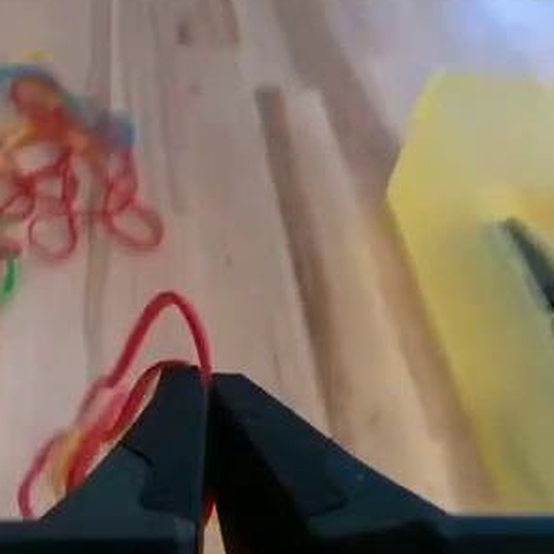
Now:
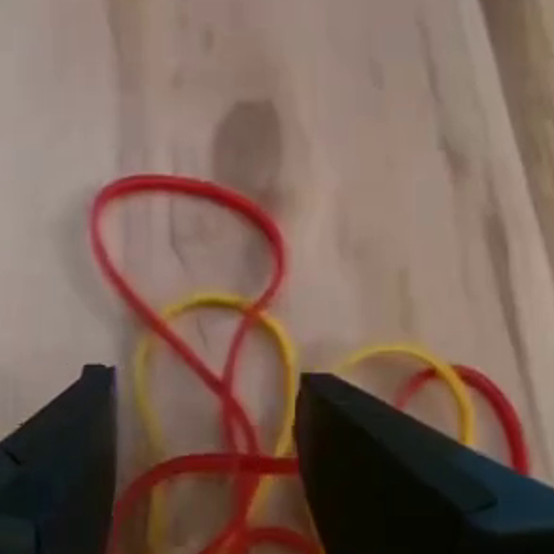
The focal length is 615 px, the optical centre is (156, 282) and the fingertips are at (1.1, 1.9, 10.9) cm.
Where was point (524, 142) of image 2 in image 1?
[329, 406]
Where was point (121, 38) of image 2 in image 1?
[91, 329]
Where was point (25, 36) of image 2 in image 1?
[34, 332]
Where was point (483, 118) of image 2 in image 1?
[305, 390]
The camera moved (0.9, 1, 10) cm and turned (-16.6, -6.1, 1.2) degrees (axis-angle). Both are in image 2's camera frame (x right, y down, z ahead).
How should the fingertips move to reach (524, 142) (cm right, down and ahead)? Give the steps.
Same point in image 1: (329, 406)
Lens distortion: small
With the camera's turn undone = (329, 406) rotated by (16.6, 6.1, -1.2) degrees = (400, 223)
Disparity in x = 400 - 524 = -124 px
Pixels from centre = 400 - 156 = 244 px
Depth = (focal length * move right - pixels from centre * move ahead) / disparity = (615 * 0.9 - 244 * 10) / (-124) = (553.5 - 2440) / (-124) = -1886.5 / (-124) = 15.2 cm
Right of the camera = (x - centre x) * depth / focal length = (524 - 156) * 15.2 / 615 = 9.1 cm
Down from the camera = (y - centre y) * depth / focal length = (142 - 282) * 15.2 / 615 = -3.5 cm
From the fingertips = (right, down, depth) - fingertips = (9.1, -3.5, 15.2) - (1.1, 1.9, 10.9) = (8.0, -5.4, 4.3) cm
Between the fingers? no
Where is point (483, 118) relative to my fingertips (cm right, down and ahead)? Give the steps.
Same point in image 1: (305, 390)
Lens distortion: small
With the camera's turn undone = (305, 390) rotated by (16.6, 6.1, -1.2) degrees = (376, 207)
Disparity in x = 376 - 483 = -107 px
Pixels from centre = 376 - 156 = 220 px
Depth = (focal length * move right - pixels from centre * move ahead) / disparity = (615 * 0.9 - 220 * 10) / (-107) = (553.5 - 2200) / (-107) = -1646.5 / (-107) = 15.4 cm
Right of the camera = (x - centre x) * depth / focal length = (483 - 156) * 15.4 / 615 = 8.2 cm
Down from the camera = (y - centre y) * depth / focal length = (118 - 282) * 15.4 / 615 = -4.1 cm
From the fingertips = (right, down, depth) - fingertips = (8.2, -4.1, 15.4) - (1.1, 1.9, 10.9) = (7.1, -6.0, 4.5) cm
Between the fingers? no
